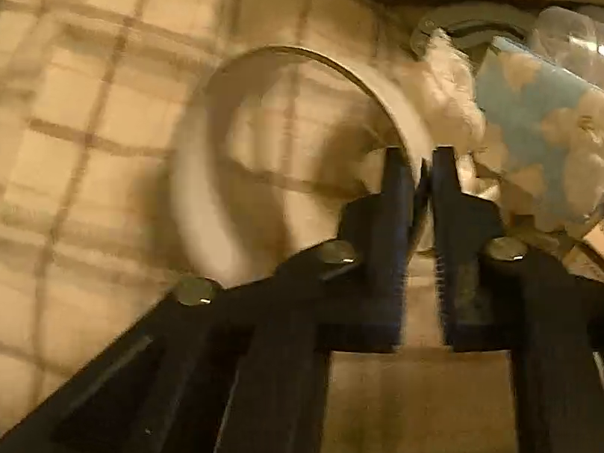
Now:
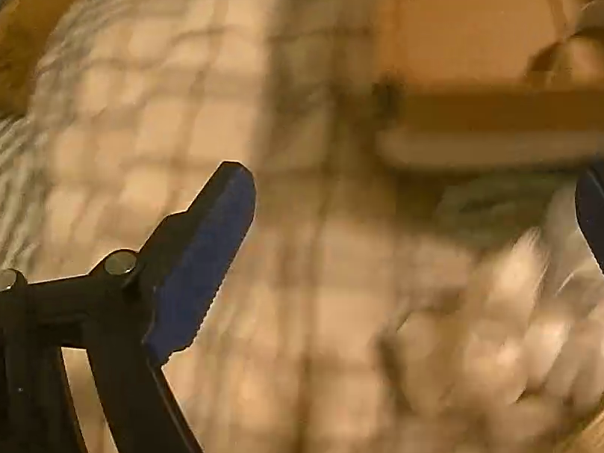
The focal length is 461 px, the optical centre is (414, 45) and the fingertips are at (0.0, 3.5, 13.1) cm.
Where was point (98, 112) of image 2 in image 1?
out of view
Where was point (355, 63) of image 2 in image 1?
out of view
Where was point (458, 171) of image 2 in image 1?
out of view
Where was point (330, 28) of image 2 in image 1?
out of view
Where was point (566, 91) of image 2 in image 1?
out of view
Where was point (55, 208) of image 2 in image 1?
[0, 35]
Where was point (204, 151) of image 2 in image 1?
out of view
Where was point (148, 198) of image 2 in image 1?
[114, 4]
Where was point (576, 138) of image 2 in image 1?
out of view
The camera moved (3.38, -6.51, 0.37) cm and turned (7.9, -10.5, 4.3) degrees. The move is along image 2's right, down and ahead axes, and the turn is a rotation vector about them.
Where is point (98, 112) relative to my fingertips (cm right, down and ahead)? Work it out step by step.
Match in image 1: out of view, so can't triangulate
Depth ~ 24.8 cm
Right of the camera ~ -20.7 cm
Down from the camera ~ 4.4 cm
Offset = (right, down, depth) - fingertips = (-20.7, 4.4, 24.8) - (0.0, 3.5, 13.1) = (-20.7, 0.9, 11.7) cm
Would the fingertips close on that exact spot? no
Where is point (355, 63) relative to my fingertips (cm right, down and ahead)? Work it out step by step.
Match in image 1: out of view, so can't triangulate
Depth ~ 28.7 cm
Right of the camera = (x - centre x) * depth / focal length = (355 - 414) * 28.7 / 461 = -3.7 cm
Down from the camera = (y - centre y) * depth / focal length = (63 - 45) * 28.7 / 461 = 1.1 cm
Offset = (right, down, depth) - fingertips = (-3.7, 1.1, 28.7) - (0.0, 3.5, 13.1) = (-3.7, -2.4, 15.6) cm
Would the fingertips close on that exact spot? no
